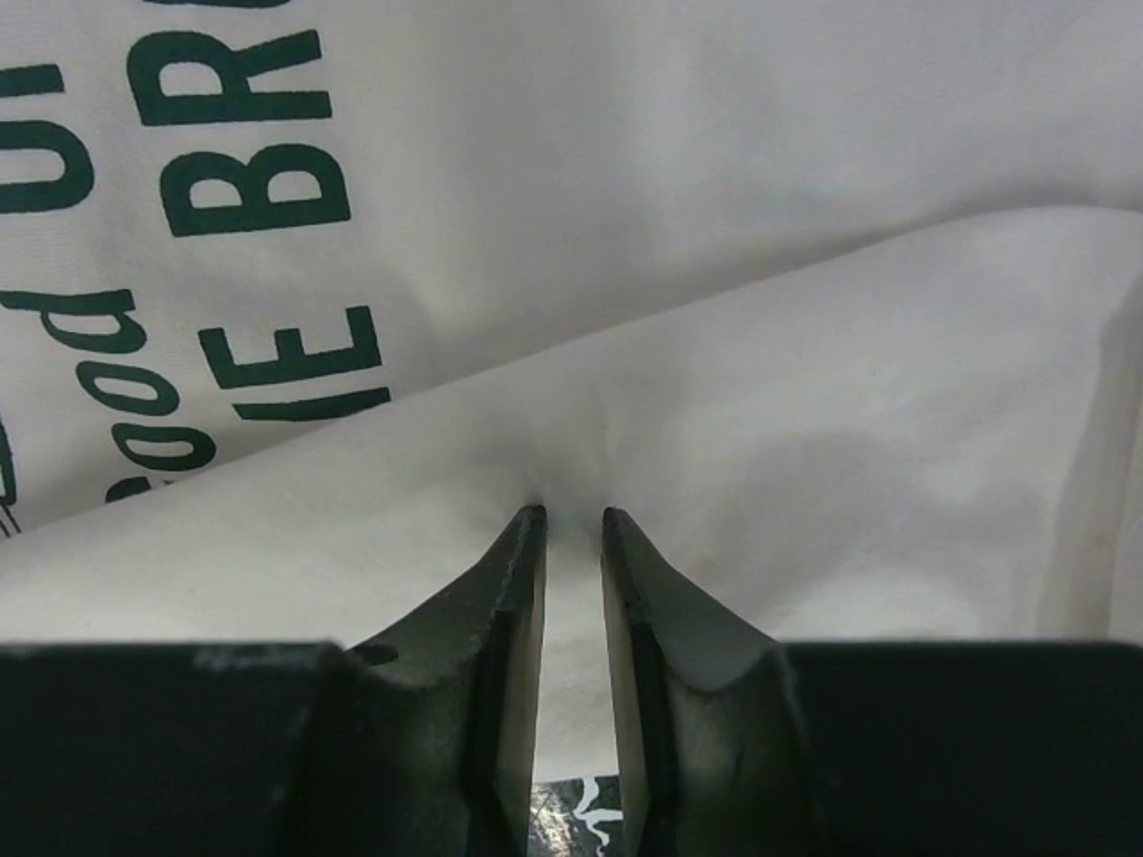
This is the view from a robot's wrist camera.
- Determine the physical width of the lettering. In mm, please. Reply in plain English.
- Width-wise, the lettering comes in at 12 millimeters.
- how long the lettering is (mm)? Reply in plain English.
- The true length of the lettering, not its pixel size, is 31 millimeters.
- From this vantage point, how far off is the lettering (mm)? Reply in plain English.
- The lettering appears at a camera distance of 122 millimeters.
